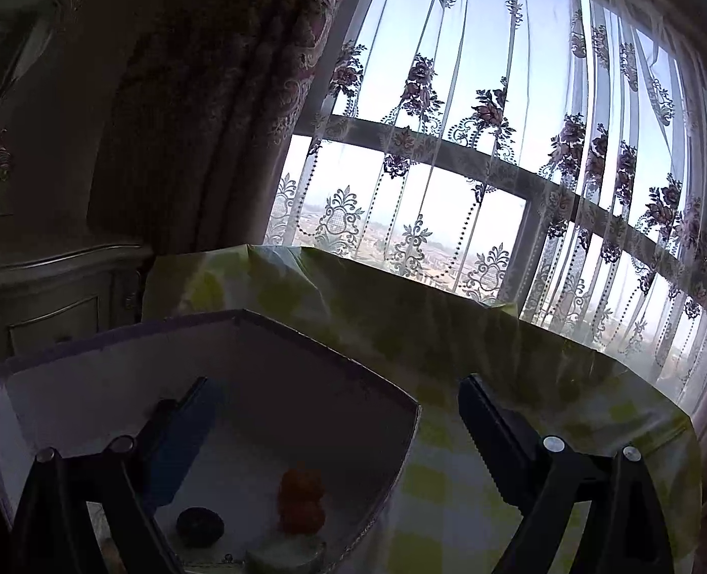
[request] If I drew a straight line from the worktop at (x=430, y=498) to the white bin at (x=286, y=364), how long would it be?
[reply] Roughly 23.9 cm.
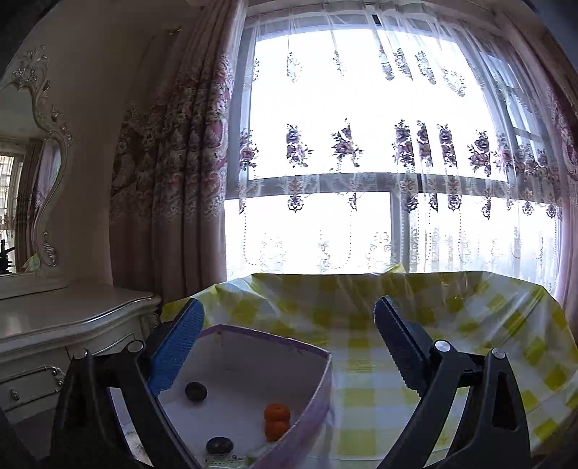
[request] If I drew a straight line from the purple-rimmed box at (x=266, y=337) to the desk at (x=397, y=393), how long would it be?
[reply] Roughly 28.4 cm.
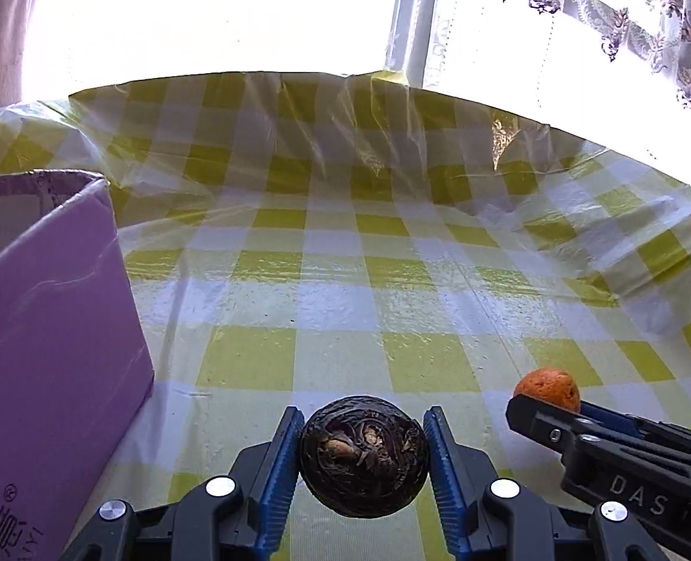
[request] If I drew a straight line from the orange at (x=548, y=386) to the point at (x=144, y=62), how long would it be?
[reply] Roughly 65.6 cm.
